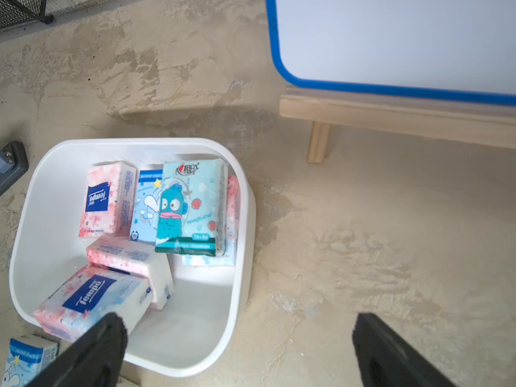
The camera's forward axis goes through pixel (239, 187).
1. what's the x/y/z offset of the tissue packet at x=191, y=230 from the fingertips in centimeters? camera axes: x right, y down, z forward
(-3.8, -1.7, 10.6)
